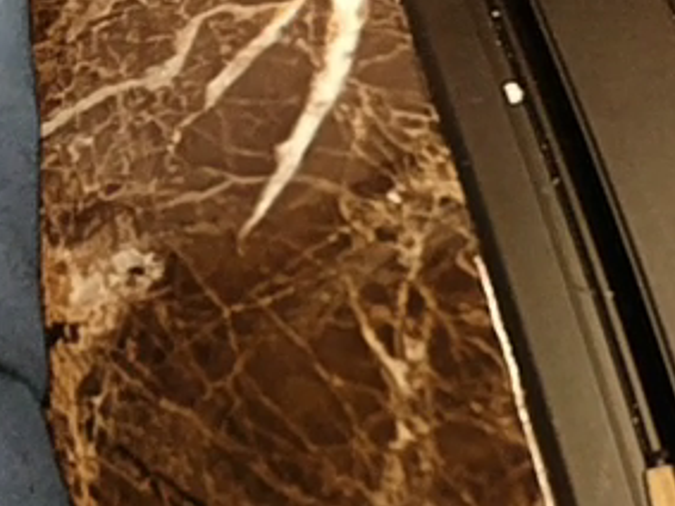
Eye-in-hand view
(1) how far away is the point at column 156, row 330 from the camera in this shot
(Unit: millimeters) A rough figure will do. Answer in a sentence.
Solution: From the viewpoint of this photo, the point at column 156, row 330 is 115 millimeters away.
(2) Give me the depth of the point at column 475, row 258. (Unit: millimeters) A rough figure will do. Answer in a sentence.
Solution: The distance from the camera to the point at column 475, row 258 is 110 millimeters.
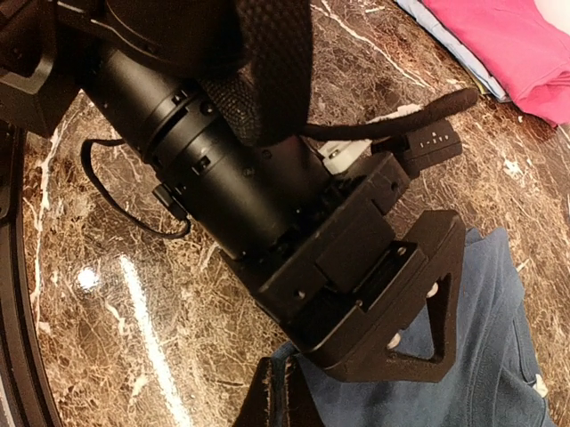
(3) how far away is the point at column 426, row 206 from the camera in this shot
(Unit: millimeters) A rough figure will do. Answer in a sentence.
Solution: From the viewpoint of this photo, the point at column 426, row 206 is 226 millimeters away.
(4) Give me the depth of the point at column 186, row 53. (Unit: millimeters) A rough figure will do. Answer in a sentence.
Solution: The distance from the camera to the point at column 186, row 53 is 68 millimeters.
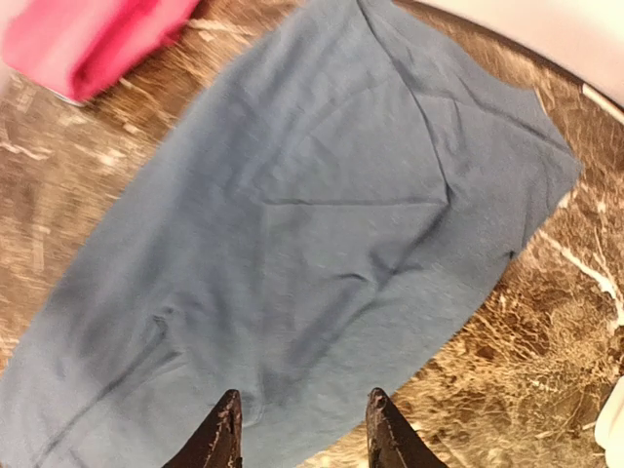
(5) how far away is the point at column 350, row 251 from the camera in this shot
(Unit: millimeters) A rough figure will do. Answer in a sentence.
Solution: From the viewpoint of this photo, the point at column 350, row 251 is 205 millimeters away.
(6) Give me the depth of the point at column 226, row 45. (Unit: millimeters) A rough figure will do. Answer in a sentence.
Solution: The distance from the camera to the point at column 226, row 45 is 259 millimeters.
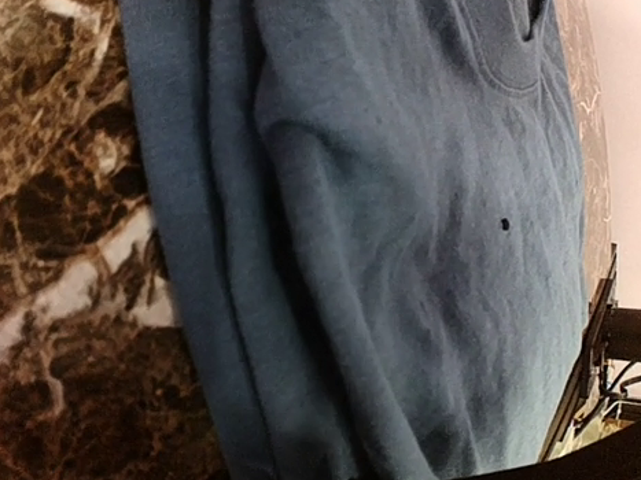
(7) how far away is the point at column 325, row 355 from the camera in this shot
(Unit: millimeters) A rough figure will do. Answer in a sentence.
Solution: From the viewpoint of this photo, the point at column 325, row 355 is 89 millimeters away.
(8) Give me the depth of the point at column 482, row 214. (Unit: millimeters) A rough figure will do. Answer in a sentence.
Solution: The distance from the camera to the point at column 482, row 214 is 140 millimeters.
